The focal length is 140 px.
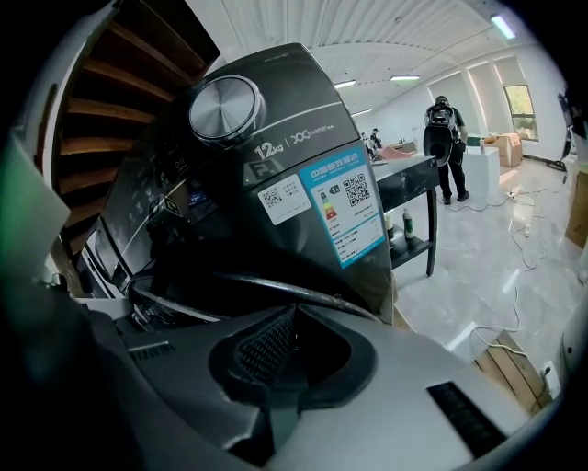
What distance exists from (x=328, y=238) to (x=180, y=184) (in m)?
0.163

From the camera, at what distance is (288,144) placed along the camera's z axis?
0.104 meters

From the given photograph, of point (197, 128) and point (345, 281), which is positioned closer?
point (197, 128)

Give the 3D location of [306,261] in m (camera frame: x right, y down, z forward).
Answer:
(0.011, 0.026, 0.142)

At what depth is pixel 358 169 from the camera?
0.385 ft

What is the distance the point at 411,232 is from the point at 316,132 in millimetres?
992

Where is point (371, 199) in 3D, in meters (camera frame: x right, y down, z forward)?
(0.078, -0.039, 0.129)

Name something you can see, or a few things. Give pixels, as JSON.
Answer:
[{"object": "person", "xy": [446, 147]}, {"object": "knob", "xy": [225, 109]}]

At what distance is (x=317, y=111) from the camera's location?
0.314 ft

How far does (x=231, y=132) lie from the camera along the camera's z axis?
0.084 meters

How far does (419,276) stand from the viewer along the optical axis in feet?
2.831

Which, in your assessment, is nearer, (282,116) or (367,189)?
(282,116)

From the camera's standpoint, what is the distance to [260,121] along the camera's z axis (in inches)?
3.60

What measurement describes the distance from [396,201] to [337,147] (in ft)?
1.936

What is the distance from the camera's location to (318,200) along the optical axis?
122mm

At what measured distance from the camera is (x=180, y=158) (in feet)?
0.317

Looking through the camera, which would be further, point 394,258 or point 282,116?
point 394,258

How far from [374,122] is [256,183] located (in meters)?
6.521
